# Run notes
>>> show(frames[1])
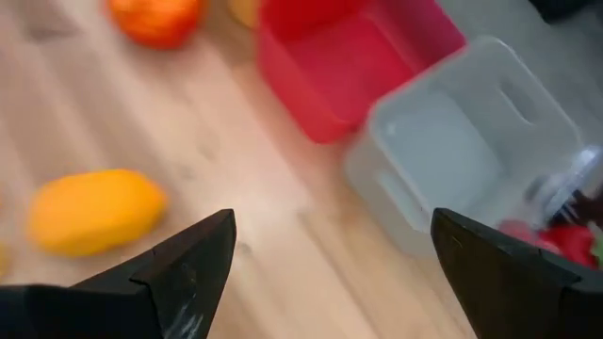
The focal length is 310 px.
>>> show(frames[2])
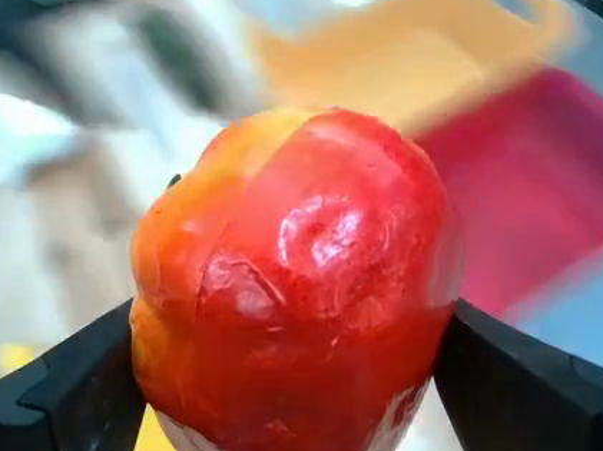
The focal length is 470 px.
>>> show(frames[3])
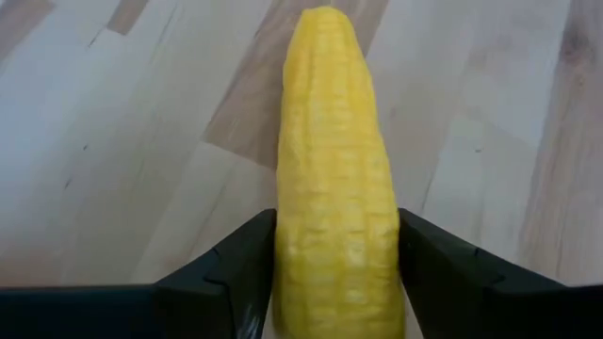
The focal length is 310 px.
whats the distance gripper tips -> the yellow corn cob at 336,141 Approximately 3.2 cm.
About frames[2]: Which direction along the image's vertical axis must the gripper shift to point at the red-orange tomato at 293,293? Looks like up.
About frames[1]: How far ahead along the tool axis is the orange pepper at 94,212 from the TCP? Roughly 6.5 cm ahead of the tips.
